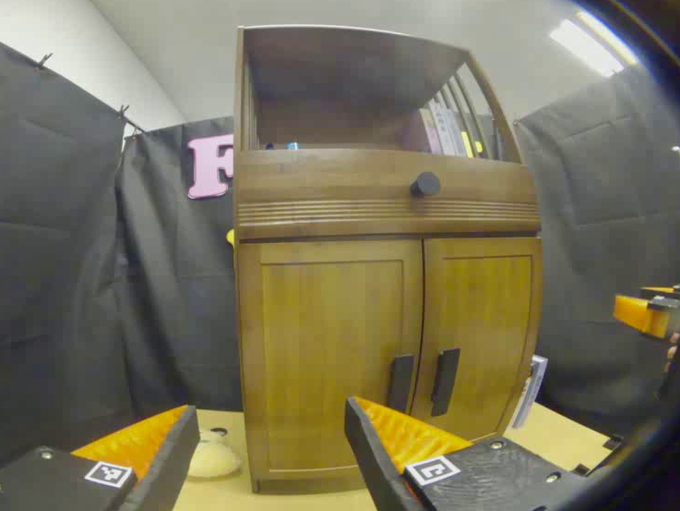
Which lies at the greater depth: the surface at (129, 171) or the brown wooden double-door shoe cabinet at pixel (387, 263)?
Options: the brown wooden double-door shoe cabinet at pixel (387, 263) | the surface at (129, 171)
the surface at (129, 171)
Would the matching handle at pixel (445, 381) be more than 18 cm from the camera in this shot?
Options: No | Yes
Yes
Can you tell how far the surface at (376, 54) is from the camera?
Options: 132.5 cm | 67.8 cm | 17.7 cm | 34.7 cm
67.8 cm
